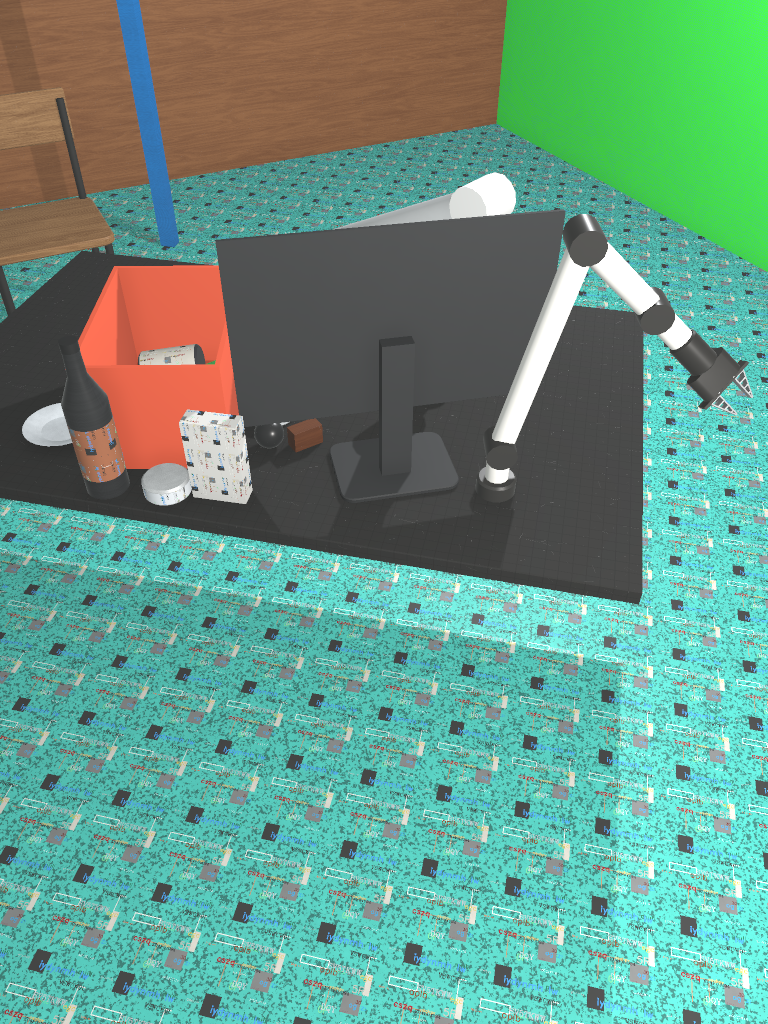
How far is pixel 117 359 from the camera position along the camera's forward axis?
1.700m

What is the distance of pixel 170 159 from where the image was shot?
4.548 meters

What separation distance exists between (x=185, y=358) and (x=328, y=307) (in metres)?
0.475

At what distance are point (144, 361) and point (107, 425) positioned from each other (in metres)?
0.309

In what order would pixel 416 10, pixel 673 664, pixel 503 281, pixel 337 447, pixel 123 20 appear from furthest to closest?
pixel 416 10 > pixel 123 20 > pixel 673 664 > pixel 337 447 > pixel 503 281

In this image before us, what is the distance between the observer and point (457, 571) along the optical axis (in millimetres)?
1415

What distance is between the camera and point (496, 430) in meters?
1.436

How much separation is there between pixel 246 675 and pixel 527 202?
3.216 m

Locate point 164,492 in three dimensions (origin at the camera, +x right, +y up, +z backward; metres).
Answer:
(-0.384, 0.034, -1.479)

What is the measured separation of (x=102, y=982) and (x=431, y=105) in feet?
15.892

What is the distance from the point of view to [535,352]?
52.05 inches

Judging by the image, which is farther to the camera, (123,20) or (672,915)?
(123,20)

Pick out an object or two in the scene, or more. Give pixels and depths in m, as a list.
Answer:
- ball [269, 435]: 1.587 m
- box [216, 456]: 1.443 m

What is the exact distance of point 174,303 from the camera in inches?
69.32

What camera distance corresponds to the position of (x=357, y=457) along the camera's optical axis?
1590 millimetres

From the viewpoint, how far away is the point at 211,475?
1475 mm

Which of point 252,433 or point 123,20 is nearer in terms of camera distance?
point 252,433

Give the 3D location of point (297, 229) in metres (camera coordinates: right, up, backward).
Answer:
(-0.423, 1.383, -4.144)
